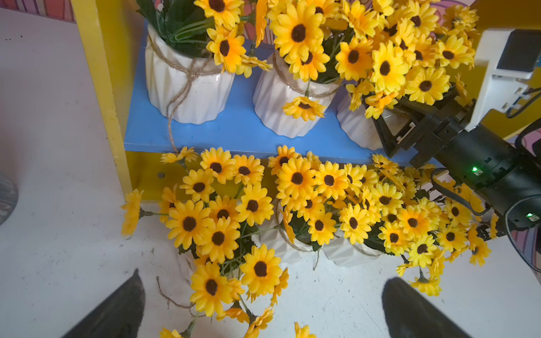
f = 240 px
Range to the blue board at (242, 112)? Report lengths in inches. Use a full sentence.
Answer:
In this image, the depth of the blue board at (242, 112) is roughly 11.8 in.
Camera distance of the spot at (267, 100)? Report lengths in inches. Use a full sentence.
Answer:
Measured from the camera, the spot at (267, 100) is 10.9 in away.
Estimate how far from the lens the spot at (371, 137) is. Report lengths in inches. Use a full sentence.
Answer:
The estimated depth of the spot at (371, 137) from the camera is 13.3 in.
